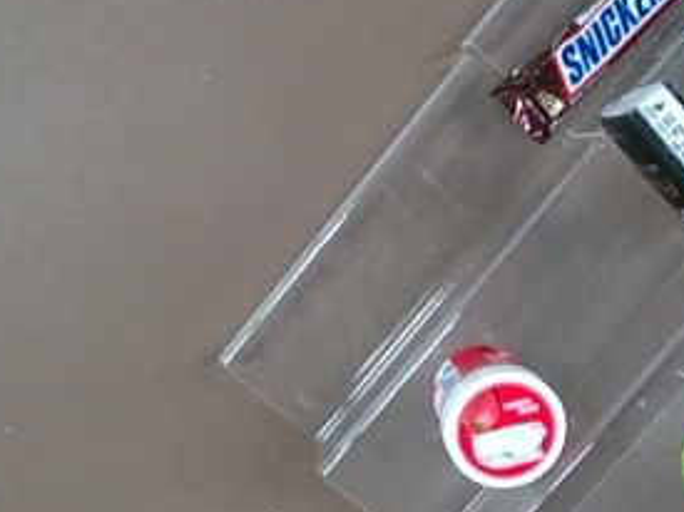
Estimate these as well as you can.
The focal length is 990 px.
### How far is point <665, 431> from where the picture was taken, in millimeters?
Close to 485 mm.

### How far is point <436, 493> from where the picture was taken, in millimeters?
Close to 585 mm.

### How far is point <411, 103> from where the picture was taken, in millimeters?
Close to 586 mm.

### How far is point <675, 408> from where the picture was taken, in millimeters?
Close to 484 mm.

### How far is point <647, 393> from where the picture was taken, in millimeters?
Close to 525 mm.

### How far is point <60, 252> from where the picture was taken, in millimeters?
Close to 595 mm.

